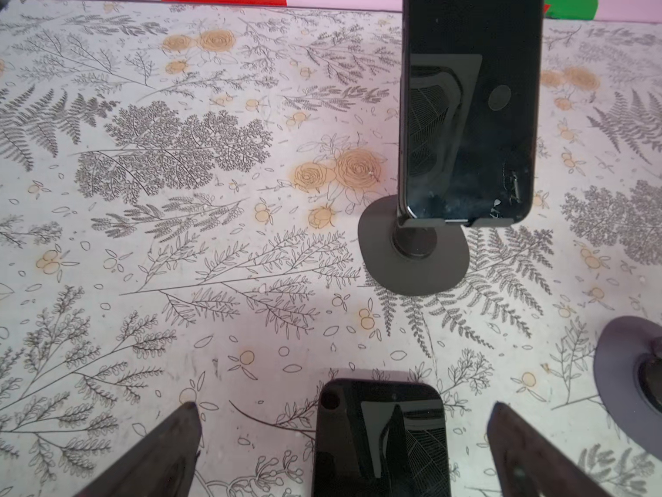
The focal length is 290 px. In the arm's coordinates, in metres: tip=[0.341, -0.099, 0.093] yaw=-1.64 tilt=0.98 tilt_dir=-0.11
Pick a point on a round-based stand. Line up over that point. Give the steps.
Round-based stand: pixel (414, 258)
Spot straight below the gripper: (339, 417)
Error right in the picture ≈ 0.052 m
Error up in the picture ≈ 0.093 m
Picture right, in the arm's axes = (cos(yaw), sin(yaw)) = (cos(-1.64), sin(-1.64)) = (-0.069, -0.998)
Picture up, in the arm's axes = (-sin(yaw), cos(yaw)) = (0.998, -0.069)
Move = error right × picture right + error up × picture up = 0.052 × (-0.069, -0.998) + 0.093 × (0.998, -0.069) = (0.089, -0.058) m
New position = tip + move = (0.341, -0.099) + (0.089, -0.058) = (0.430, -0.157) m
Length of the move = √(0.089² + (-0.058)²) = 0.106 m
Lined up to begin with (within 0.02 m)? 0.106 ≥ 0.02, so no
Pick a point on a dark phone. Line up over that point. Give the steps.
Dark phone: pixel (472, 18)
Spot straight below the gripper: (339, 417)
Error right in the picture ≈ 0.058 m
Error up in the picture ≈ 0.156 m
Picture right, in the arm's axes = (cos(yaw), sin(yaw)) = (cos(-1.64), sin(-1.64)) = (-0.069, -0.998)
Picture up, in the arm's axes = (-sin(yaw), cos(yaw)) = (0.998, -0.069)
Move = error right × picture right + error up × picture up = 0.058 × (-0.069, -0.998) + 0.156 × (0.998, -0.069) = (0.152, -0.069) m
New position = tip + move = (0.341, -0.099) + (0.152, -0.069) = (0.493, -0.168) m
Length of the move = √(0.152² + (-0.069)²) = 0.167 m
Lined up to begin with (within 0.02 m)? 0.167 ≥ 0.02, so no
